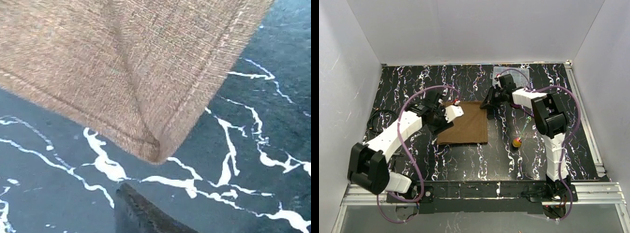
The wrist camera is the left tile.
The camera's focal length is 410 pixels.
measured depth of the napkin @ (44, 3): 19.5 cm.
the spot at (65, 214) distance from lens: 25.7 cm.
dist the napkin @ (44, 3) to the spot at (199, 33): 7.6 cm.
the spot at (39, 110) z-depth: 22.4 cm.
